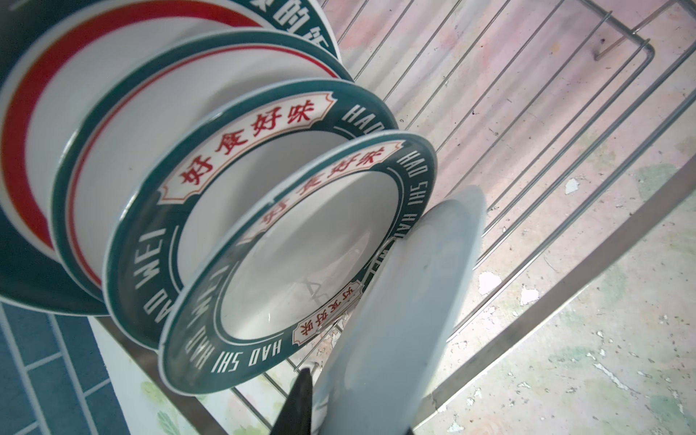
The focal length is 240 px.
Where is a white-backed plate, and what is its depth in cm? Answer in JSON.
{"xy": [293, 120], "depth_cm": 10.3}
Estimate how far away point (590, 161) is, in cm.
20.3
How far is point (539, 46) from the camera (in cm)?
20.2
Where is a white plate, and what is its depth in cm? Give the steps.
Pixel: (216, 67)
Opposite edges: (52, 240), (287, 33)
Size in pixels = √((287 − 52)² + (240 − 33)²) = 313 px
True size ≈ 12.5 cm
Distance from the camera = focal length × true size / size in pixels = 240 × 12.5 / 313 = 9.6 cm
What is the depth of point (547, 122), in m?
0.206
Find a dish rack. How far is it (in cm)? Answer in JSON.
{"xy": [617, 70], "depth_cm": 19.4}
